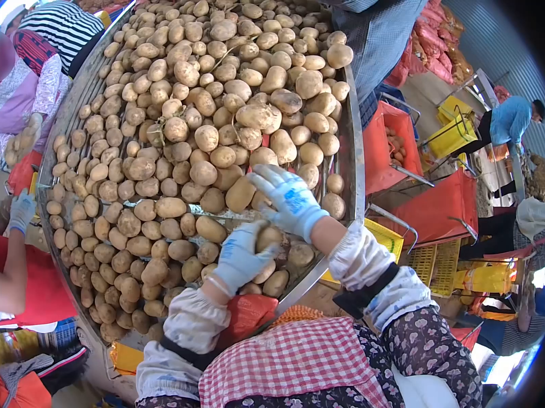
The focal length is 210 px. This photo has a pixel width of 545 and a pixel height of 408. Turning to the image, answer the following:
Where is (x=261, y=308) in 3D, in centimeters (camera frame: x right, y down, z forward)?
(-1.7, 19.6, 35.8)

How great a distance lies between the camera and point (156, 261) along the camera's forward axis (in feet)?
1.21

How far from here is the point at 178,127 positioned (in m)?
0.39

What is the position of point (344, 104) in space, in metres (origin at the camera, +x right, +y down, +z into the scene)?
(0.210, -0.279, 0.521)

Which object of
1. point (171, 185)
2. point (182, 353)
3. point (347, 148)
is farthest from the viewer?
point (347, 148)

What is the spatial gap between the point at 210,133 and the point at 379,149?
60.9 cm

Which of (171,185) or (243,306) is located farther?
(171,185)

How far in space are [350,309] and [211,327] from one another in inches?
9.60

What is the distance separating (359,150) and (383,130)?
0.33 m

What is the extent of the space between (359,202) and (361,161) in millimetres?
97

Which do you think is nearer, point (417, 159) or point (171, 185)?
point (171, 185)

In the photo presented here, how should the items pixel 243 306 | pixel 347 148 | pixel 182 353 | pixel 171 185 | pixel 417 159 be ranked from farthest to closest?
pixel 417 159, pixel 347 148, pixel 171 185, pixel 243 306, pixel 182 353

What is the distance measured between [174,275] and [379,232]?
1.911 feet

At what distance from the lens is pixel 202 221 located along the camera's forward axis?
0.42 meters

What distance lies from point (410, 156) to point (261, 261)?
812 mm

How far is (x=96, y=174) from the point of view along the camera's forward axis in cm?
37.7

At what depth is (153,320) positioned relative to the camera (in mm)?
395

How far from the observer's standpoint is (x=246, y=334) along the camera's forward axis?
348mm

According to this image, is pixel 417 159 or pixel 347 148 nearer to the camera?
pixel 347 148

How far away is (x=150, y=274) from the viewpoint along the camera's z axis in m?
0.35

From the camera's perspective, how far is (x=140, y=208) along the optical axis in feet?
1.30

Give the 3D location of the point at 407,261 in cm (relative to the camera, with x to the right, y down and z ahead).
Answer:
(95.6, 38.5, 119.8)

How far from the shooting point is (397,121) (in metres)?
0.81
